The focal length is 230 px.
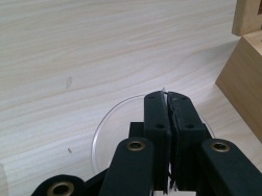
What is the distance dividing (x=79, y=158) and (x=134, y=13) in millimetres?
233

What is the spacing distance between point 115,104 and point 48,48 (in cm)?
12.0

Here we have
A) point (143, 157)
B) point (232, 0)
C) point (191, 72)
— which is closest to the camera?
point (143, 157)

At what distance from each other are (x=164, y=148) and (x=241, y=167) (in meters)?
0.03

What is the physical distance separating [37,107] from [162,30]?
0.20 metres

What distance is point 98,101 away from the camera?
0.25 metres

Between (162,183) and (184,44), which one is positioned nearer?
(162,183)

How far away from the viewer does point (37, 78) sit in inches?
10.51

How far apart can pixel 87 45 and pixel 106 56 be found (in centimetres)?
3.2

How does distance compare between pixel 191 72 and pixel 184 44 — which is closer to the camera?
pixel 191 72

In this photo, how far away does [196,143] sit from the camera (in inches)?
3.16

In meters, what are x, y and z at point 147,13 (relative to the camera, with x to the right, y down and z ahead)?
(0.026, -0.130, 0.347)

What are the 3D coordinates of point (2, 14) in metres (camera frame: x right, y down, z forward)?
(-0.179, -0.117, 0.328)

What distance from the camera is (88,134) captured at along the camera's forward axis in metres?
0.23

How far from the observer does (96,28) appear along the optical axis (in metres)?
0.32

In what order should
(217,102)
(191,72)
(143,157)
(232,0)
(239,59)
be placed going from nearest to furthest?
1. (143,157)
2. (239,59)
3. (217,102)
4. (191,72)
5. (232,0)

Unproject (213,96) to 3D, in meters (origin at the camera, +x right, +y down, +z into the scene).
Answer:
(0.098, -0.002, 0.262)

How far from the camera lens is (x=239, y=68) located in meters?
0.23

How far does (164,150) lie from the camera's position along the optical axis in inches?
3.27

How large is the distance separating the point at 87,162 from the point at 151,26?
0.21m

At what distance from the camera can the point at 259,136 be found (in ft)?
0.75

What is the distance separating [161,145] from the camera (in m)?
0.08

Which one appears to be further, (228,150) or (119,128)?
(119,128)
